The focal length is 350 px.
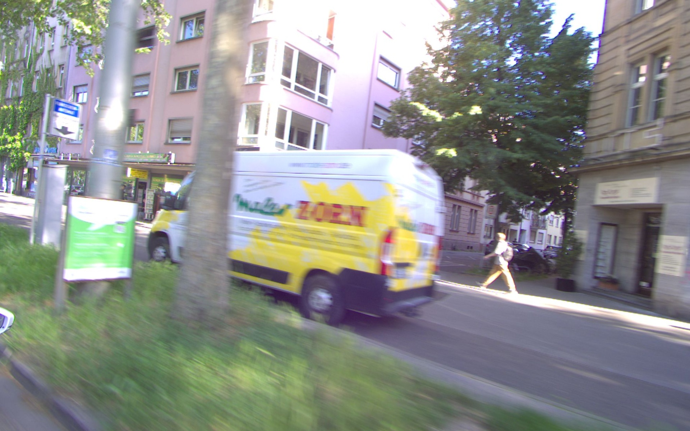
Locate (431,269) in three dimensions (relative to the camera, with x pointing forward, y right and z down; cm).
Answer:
(577, 138, 70)

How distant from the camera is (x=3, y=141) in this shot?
33058 millimetres

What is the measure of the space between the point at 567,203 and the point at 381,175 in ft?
72.2

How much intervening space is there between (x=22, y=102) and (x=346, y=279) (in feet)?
133

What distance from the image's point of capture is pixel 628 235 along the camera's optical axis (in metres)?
11.9

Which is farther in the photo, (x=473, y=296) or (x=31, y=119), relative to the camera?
(x=31, y=119)

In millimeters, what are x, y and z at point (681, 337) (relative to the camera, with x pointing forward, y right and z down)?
(7546, 7135, 2309)

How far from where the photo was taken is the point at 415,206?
16.6 ft

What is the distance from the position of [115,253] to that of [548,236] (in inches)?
2281

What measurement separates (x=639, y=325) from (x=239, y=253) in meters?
9.07

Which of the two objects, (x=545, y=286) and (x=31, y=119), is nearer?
(x=545, y=286)

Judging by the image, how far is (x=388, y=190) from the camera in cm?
451

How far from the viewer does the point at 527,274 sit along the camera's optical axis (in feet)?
52.7

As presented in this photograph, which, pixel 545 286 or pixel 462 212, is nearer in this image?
pixel 545 286

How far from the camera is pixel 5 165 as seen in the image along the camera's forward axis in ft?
111

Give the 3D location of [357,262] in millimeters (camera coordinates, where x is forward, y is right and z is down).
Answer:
(4625, 147, 466)

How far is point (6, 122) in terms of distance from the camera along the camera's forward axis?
33.3 metres

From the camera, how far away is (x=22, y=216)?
15750mm

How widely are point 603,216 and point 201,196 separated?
1339cm

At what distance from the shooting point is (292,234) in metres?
5.23

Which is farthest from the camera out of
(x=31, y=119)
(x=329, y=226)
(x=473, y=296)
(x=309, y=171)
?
(x=31, y=119)

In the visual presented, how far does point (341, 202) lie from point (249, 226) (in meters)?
1.75

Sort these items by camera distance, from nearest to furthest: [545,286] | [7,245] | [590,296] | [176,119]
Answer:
1. [7,245]
2. [590,296]
3. [545,286]
4. [176,119]
